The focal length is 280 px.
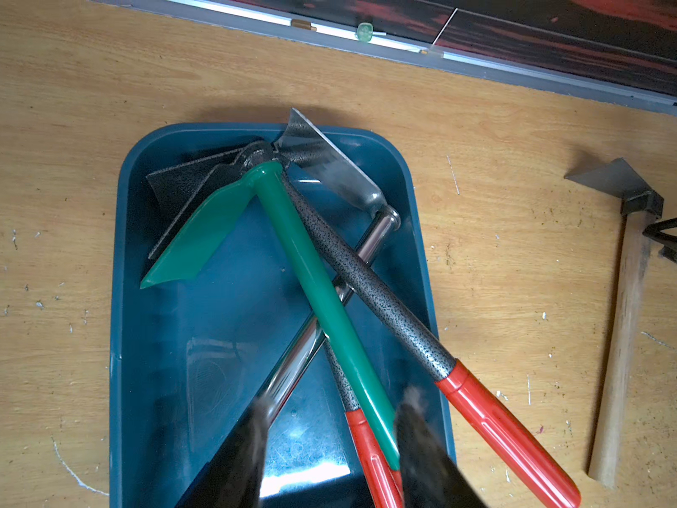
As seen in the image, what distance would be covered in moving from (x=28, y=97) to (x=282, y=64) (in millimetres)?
264

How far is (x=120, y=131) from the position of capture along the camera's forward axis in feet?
0.936

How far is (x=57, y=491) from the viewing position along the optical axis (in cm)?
22.3

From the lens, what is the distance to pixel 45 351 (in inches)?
9.30

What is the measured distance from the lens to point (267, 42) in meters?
0.349

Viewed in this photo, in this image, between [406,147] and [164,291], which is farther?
[406,147]

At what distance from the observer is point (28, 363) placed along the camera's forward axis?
232mm

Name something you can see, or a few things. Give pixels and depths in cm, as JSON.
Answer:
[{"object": "green plastic hoe", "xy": [305, 273], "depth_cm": 21.3}]

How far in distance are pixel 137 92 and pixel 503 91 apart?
1.575ft

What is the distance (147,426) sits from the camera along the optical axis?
0.702 ft

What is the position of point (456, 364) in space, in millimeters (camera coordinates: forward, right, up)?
(215, 87, -77)

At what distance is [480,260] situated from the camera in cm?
36.6

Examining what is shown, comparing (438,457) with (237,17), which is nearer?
(438,457)

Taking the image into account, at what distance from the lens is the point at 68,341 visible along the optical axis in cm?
24.2

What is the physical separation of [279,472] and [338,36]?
1.574 ft

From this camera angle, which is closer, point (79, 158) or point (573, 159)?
point (79, 158)

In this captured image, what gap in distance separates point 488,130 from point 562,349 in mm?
286

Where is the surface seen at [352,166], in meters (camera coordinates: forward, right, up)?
(0.245, 0.011, 0.070)
